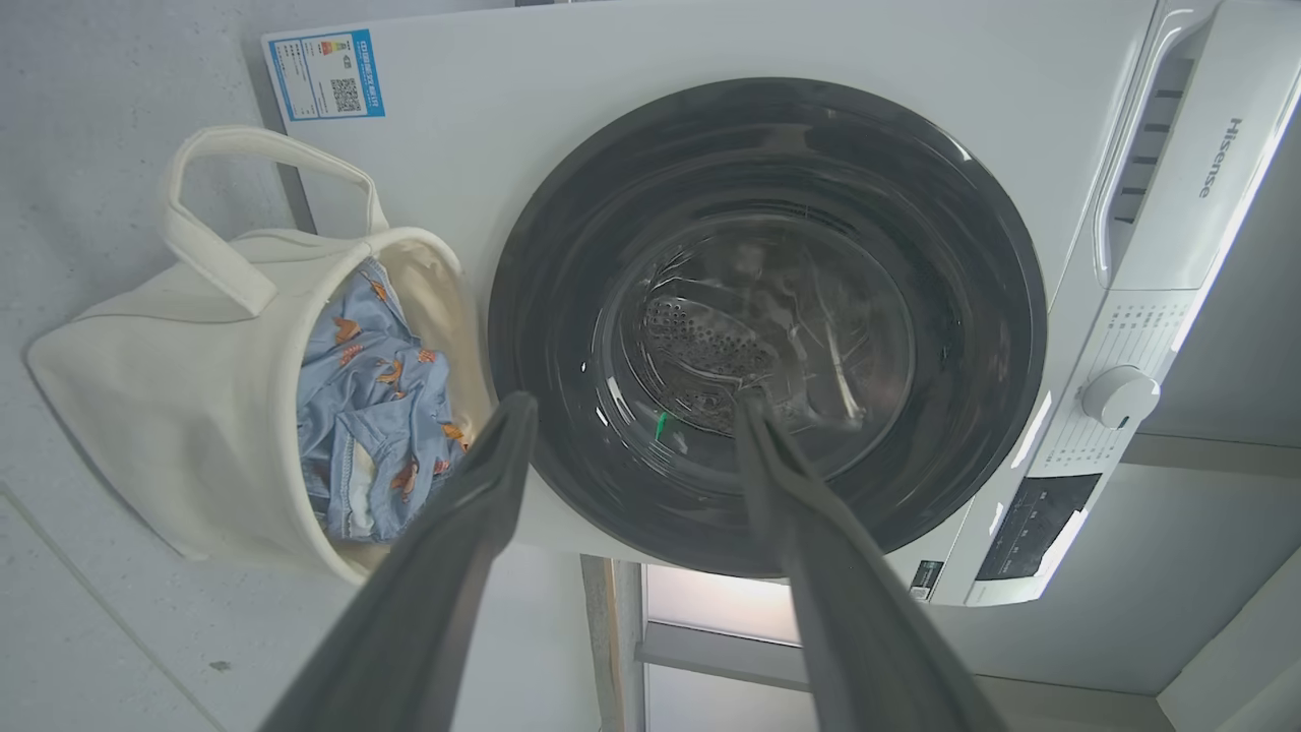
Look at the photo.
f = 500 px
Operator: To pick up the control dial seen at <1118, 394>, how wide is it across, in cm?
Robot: Close to 5.5 cm.
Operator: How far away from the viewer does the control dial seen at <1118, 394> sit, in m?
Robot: Estimated at 0.409 m.
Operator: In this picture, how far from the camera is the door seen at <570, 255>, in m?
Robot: Close to 0.435 m.
